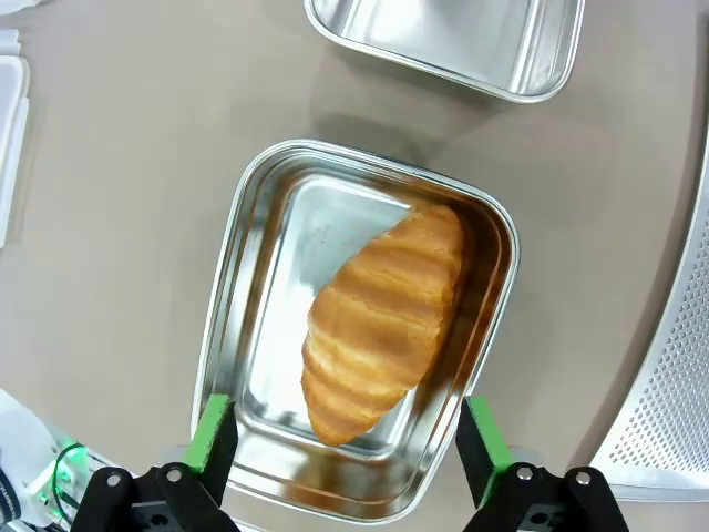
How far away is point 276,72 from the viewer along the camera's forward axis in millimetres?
204

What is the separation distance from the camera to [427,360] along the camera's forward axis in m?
0.192

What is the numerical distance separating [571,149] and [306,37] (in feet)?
0.538

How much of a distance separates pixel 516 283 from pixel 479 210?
0.231 feet

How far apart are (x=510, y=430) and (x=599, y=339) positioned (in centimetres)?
8.5

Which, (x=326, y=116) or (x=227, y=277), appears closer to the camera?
(x=227, y=277)

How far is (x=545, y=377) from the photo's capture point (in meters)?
0.233

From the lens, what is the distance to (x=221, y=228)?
0.741 feet

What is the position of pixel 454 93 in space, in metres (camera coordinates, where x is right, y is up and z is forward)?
(0.054, 0.098, 0.200)

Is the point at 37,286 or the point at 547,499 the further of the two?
the point at 37,286

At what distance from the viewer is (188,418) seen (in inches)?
10.15

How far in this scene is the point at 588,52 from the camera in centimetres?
18.6

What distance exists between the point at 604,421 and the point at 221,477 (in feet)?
0.855

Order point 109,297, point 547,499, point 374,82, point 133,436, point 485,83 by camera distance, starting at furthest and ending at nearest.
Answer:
1. point 133,436
2. point 109,297
3. point 374,82
4. point 485,83
5. point 547,499

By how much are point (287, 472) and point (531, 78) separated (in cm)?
25.7

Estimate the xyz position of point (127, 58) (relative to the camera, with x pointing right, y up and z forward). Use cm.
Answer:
(-14.9, 14.0, 20.6)

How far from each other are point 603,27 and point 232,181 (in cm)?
24.9

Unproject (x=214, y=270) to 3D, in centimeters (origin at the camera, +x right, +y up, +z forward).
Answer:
(-8.5, 0.2, 23.2)

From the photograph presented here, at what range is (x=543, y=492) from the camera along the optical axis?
0.254 ft

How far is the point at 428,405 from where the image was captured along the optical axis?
0.208m

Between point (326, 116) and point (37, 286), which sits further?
point (37, 286)

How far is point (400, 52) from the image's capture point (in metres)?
0.195

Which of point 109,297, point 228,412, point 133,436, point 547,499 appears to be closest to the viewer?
point 547,499
